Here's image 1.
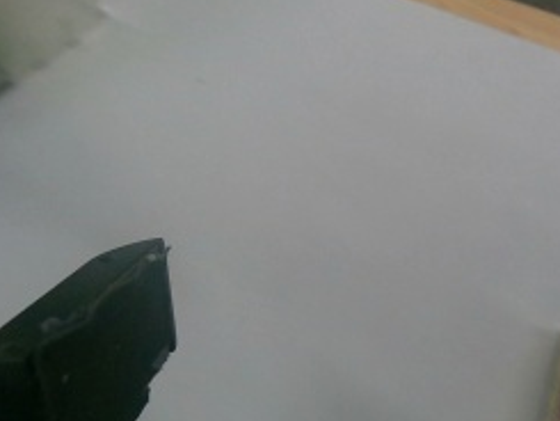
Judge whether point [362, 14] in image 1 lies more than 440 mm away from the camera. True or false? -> false
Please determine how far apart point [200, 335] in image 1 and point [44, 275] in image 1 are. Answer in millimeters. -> 83 mm
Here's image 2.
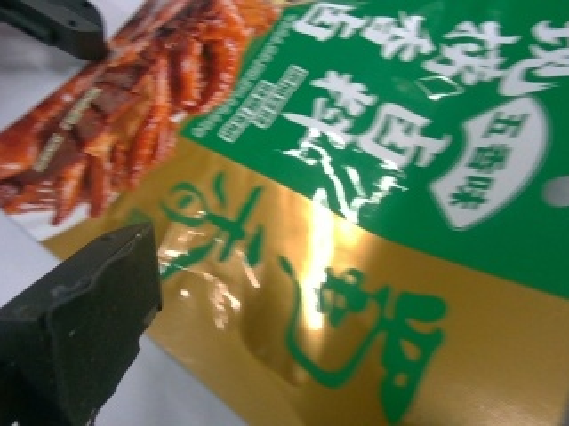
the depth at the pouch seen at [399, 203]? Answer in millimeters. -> 107 mm
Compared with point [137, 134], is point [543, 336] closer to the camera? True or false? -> true
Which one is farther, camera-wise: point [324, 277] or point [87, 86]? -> point [87, 86]
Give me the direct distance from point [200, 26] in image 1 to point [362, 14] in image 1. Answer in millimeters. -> 105 mm
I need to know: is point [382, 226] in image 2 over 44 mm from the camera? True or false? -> true
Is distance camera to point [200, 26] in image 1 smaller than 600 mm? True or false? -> true
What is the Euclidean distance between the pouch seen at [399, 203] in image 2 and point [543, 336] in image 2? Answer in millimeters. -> 47 mm
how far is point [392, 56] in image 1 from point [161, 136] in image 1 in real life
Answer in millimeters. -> 140 mm
